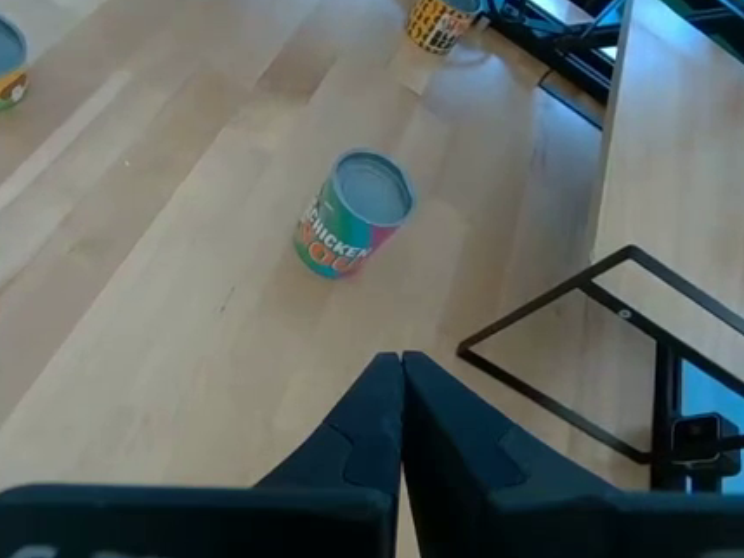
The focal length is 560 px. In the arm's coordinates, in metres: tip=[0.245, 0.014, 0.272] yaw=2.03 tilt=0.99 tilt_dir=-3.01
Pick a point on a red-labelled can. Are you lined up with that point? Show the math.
Red-labelled can: pixel (349, 215)
Spot straight below the gripper: (154, 543)
Gap right in the picture ≈ 0.078 m
Gap up in the picture ≈ 0.197 m
Picture right, in the arm's axes = (cos(yaw), sin(yaw)) = (cos(2.03), sin(2.03)) = (-0.443, 0.896)
Picture up, in the arm's axes = (-sin(yaw), cos(yaw)) = (-0.896, -0.443)
Move = gap right × picture right + gap up × picture up = 0.078 × (-0.443, 0.896) + 0.197 × (-0.896, -0.443) = (-0.211, -0.017) m
Goal = tip + move = (0.245, 0.014) + (-0.211, -0.017) = (0.034, -0.003) m
Length of the move = √((-0.211)² + (-0.017)²) = 0.212 m
Lined up (within 0.02 m)? 0.212 ≥ 0.02, so no
